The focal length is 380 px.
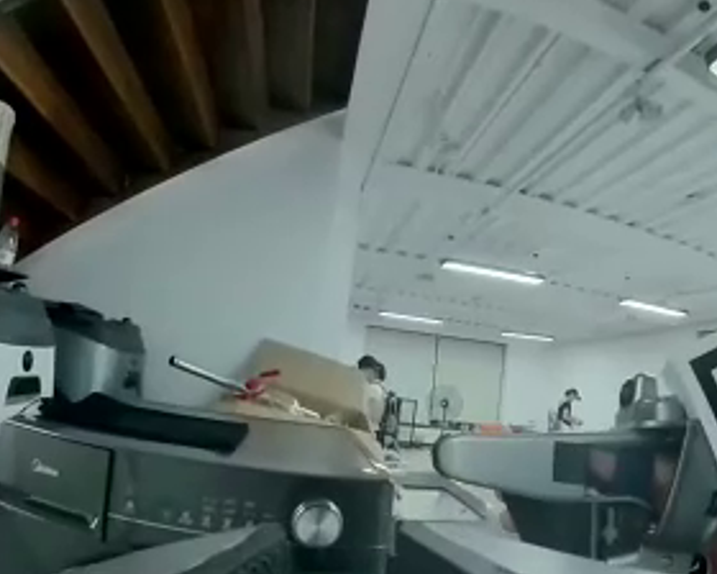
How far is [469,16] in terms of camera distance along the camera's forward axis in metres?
1.581

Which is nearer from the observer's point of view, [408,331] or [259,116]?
[259,116]

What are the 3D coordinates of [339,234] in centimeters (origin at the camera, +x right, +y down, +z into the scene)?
(-11.2, -31.2, 228.0)

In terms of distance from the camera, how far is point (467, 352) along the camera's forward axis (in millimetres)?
5845

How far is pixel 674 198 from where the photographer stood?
8.854ft

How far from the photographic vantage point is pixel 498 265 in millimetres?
4524

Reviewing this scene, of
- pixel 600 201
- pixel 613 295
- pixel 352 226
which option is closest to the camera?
pixel 352 226

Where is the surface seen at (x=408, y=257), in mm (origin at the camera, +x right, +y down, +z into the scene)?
(589, -351, 4566)

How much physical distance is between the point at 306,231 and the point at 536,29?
1508 millimetres

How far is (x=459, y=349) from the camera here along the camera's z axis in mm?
5828

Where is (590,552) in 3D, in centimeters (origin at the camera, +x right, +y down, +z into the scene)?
(12.5, 13.6, 16.0)

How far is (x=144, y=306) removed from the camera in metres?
1.742

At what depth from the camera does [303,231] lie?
2.046 meters

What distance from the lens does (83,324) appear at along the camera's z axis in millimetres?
1230

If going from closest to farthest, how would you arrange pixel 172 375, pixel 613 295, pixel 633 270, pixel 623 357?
1. pixel 172 375
2. pixel 633 270
3. pixel 613 295
4. pixel 623 357

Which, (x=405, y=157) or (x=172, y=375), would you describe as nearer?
(x=172, y=375)

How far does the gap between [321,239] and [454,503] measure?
1448mm

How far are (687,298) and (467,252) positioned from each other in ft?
11.634

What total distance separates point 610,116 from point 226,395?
251.2 centimetres

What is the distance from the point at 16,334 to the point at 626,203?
3.877 metres

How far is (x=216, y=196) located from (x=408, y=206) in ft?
6.357

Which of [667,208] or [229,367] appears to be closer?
[229,367]

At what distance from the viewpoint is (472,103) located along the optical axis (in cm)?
216.8
